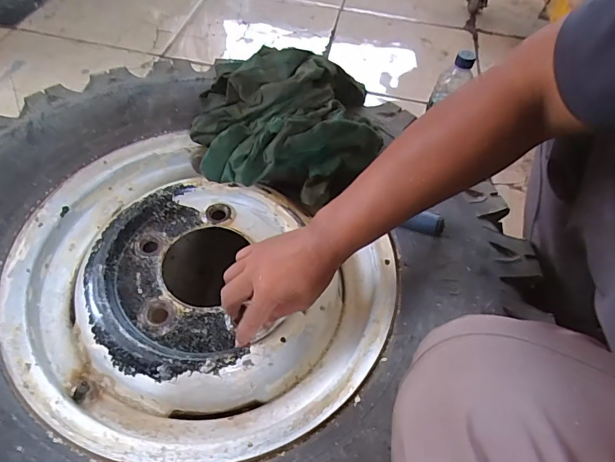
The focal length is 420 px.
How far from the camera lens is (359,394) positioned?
402 millimetres

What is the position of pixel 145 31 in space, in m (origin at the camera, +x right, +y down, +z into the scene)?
(-0.418, -0.514, 1.060)

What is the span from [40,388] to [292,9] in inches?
50.77

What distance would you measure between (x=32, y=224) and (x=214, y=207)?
8.56 inches

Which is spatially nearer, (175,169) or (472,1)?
(175,169)

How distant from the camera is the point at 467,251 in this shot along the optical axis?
0.48 m

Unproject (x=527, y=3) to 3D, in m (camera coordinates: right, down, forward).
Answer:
(0.654, -0.677, 1.262)

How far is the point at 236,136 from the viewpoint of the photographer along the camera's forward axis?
0.53 metres

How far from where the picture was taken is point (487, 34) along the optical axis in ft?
4.02

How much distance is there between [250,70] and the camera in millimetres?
532

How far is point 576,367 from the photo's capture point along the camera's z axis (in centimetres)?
21.2

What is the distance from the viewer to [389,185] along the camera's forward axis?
369 mm

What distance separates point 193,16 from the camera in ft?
3.59

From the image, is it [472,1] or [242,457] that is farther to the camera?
[472,1]

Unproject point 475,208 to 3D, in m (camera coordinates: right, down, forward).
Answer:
(0.211, -0.028, 0.529)

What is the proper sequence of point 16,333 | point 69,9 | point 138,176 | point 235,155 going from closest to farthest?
point 16,333, point 235,155, point 138,176, point 69,9

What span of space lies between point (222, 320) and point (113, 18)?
0.99 metres

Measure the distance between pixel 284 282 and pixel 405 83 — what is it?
2.514 feet

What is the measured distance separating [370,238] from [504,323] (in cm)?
16.7

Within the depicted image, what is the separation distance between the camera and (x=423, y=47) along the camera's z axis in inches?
45.72

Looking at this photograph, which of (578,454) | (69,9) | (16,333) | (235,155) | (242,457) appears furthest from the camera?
(69,9)

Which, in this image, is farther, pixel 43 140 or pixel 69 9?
pixel 69 9

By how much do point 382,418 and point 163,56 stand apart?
100.0 cm
